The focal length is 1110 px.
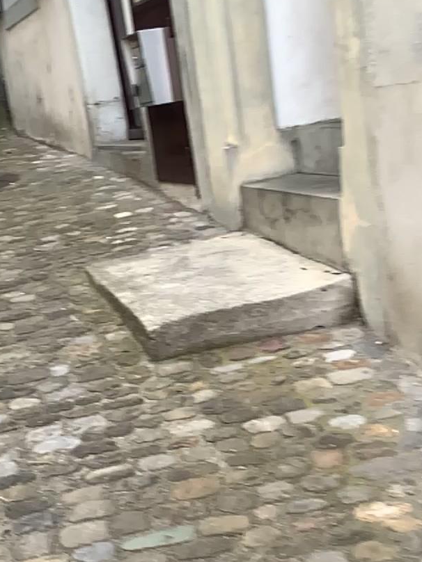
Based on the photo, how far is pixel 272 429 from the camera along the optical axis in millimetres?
2765

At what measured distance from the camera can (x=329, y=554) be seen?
2.23m

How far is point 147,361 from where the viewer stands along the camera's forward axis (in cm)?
325

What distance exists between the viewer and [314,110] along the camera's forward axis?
14.7 feet

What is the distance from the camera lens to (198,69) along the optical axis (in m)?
4.52

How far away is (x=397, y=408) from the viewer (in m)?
2.80

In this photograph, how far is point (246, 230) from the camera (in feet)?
14.2

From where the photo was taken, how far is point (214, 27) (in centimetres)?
438

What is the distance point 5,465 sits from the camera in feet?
8.89
